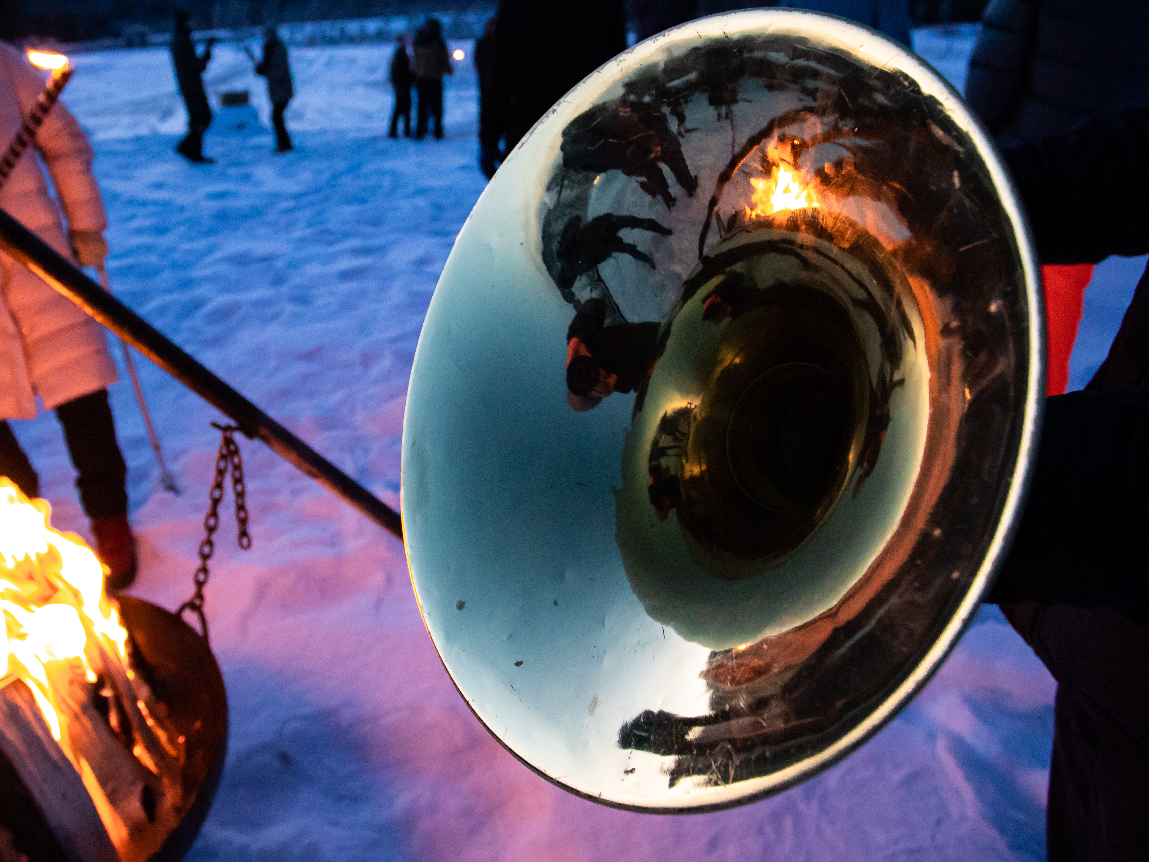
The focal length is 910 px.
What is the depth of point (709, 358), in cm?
62.3
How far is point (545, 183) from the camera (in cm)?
62.0
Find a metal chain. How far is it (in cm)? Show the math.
Pixel: (213, 518)
Opposite edges: (203, 637), (237, 428)
Size in the image = sqrt((237 - 203)^2 + (637 - 428)^2) = 212 px
Real size: about 21.0 cm
Distance from the camera = focal length * real size / size in the image = 910 * 21.0 / 212 = 90.1 cm
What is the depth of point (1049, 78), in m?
1.287
